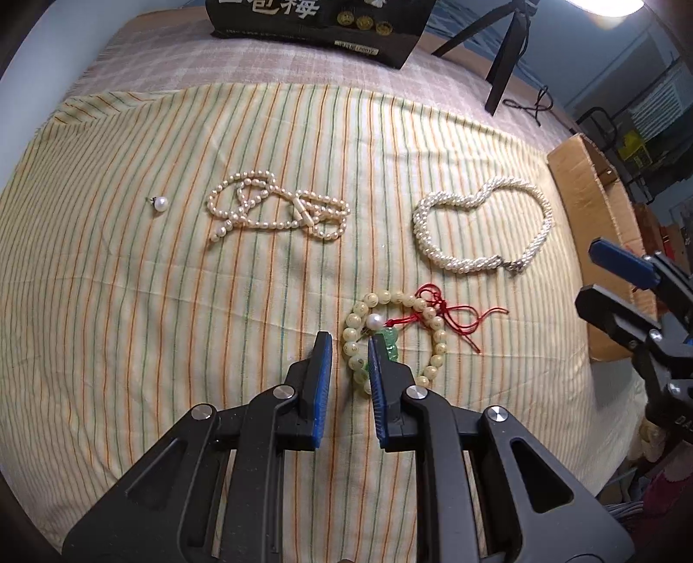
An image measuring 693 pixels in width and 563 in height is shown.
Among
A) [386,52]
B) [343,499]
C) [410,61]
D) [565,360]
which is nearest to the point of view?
[343,499]

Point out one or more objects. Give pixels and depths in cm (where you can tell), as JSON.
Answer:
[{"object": "single pearl", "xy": [160, 204], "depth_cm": 11.7}, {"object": "cream bead bracelet", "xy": [392, 334]}, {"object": "thin pearl strand", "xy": [277, 208]}, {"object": "thick twisted pearl necklace", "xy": [481, 225]}, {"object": "striped cloth", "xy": [130, 303], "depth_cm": 10.4}]

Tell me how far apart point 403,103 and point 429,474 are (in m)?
0.24

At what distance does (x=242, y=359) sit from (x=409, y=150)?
173mm

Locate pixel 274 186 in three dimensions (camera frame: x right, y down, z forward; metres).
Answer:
(-0.041, -0.049, 0.143)

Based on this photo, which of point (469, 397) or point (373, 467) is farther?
point (469, 397)

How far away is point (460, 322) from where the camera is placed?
0.15 meters

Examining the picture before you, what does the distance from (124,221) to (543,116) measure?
1.888ft

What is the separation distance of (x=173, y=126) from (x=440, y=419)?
21.7 cm

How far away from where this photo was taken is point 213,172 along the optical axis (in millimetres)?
136

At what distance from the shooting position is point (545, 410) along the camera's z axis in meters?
0.15

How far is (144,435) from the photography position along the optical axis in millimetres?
87

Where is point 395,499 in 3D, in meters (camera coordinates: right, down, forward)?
(0.028, 0.130, 0.111)

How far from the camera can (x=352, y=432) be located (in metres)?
0.12

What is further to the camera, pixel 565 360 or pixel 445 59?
pixel 445 59

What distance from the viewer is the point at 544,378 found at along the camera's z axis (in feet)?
0.51

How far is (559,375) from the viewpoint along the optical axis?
0.16 m

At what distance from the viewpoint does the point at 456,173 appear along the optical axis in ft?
0.61
